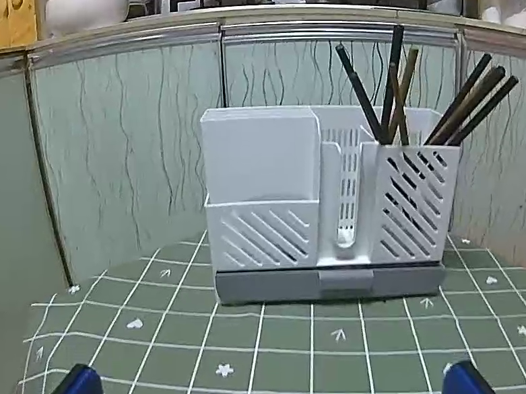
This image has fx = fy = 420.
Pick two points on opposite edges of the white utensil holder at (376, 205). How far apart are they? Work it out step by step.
True span ~ 16.6 cm
Edges: (330, 106), (336, 266)
Apparent span = sqrt((336 - 330)**2 + (266 - 106)**2) = 160 px
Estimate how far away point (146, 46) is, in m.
0.712
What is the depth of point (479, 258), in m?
0.493
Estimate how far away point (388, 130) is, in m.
0.342
